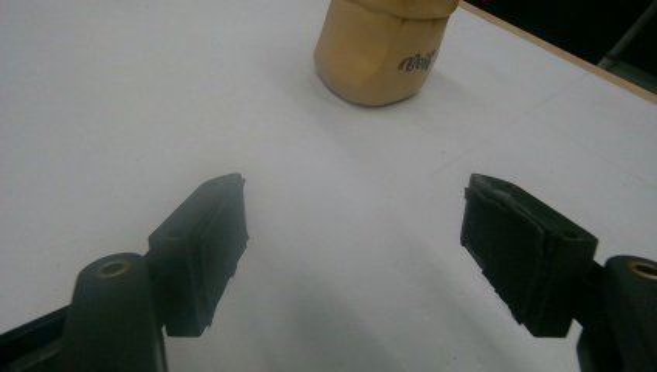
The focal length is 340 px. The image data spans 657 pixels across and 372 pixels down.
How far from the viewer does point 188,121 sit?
18.7 cm

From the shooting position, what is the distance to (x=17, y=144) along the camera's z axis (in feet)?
0.51

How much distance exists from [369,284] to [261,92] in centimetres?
14.1

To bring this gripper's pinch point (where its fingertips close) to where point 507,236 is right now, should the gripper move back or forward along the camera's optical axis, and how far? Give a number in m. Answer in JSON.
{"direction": "back", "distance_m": 0.032}

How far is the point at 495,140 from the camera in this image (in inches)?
9.04

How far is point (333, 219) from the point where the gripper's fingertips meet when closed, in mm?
49

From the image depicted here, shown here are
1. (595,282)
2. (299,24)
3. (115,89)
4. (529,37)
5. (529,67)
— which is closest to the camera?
(595,282)

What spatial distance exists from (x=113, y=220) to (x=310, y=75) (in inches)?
6.26

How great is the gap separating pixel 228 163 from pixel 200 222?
10.3 centimetres

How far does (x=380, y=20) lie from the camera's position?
0.577 ft

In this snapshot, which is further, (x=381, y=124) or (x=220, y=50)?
(x=220, y=50)

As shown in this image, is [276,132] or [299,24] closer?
[276,132]

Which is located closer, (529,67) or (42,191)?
(42,191)

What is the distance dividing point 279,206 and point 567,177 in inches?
7.36

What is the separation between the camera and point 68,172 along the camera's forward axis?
15.0cm

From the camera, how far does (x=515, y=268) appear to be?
0.255 ft

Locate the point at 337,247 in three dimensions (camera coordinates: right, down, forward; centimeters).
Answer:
(0.4, 2.7, 15.0)

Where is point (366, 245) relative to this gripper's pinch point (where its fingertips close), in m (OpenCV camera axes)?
(0.009, 0.021, 0.041)

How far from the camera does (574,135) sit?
25.3 cm

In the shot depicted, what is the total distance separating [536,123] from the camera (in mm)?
256

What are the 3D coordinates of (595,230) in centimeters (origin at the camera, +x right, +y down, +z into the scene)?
(15.0, 2.5, 18.7)

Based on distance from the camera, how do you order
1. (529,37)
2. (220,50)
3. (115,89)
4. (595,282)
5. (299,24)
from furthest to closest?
(529,37) > (299,24) > (220,50) > (115,89) > (595,282)

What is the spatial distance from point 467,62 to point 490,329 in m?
0.25

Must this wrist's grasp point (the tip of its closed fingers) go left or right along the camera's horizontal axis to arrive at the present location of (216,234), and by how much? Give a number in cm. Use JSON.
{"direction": "left", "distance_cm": 3.5}

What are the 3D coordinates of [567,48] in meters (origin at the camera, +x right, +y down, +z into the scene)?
(0.960, -0.548, 1.337)

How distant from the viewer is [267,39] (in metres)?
0.27
